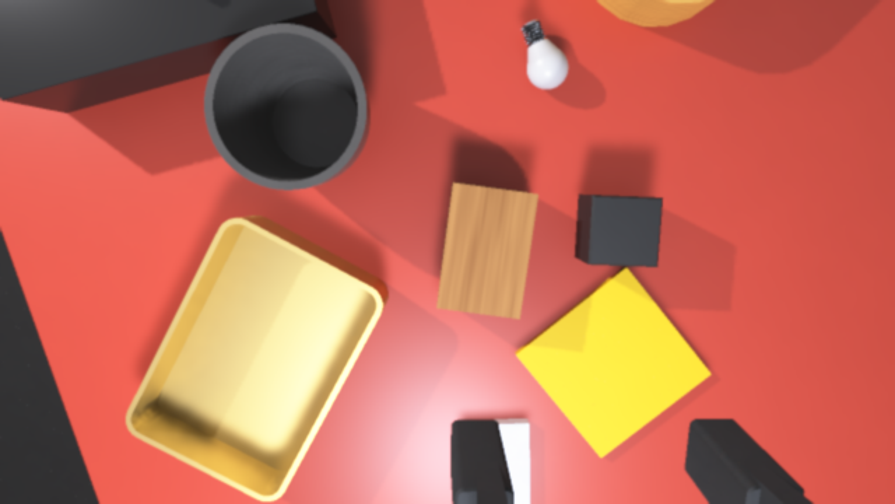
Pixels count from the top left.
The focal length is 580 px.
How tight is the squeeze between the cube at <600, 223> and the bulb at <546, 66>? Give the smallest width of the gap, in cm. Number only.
7.2
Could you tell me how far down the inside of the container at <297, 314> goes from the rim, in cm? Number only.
3.5
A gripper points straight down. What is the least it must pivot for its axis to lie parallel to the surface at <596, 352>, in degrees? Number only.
90
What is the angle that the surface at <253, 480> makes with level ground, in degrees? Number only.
90
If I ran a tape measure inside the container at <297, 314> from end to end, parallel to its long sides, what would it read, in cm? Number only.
15.6
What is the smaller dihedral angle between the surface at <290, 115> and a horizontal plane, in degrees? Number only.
0
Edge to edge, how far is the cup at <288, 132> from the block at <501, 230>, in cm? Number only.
5.9
